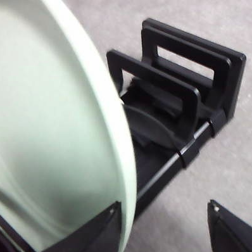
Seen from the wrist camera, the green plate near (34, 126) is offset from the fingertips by 8 cm to the left.
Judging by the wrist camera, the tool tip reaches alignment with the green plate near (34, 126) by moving up.
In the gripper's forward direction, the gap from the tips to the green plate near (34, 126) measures 6 cm.
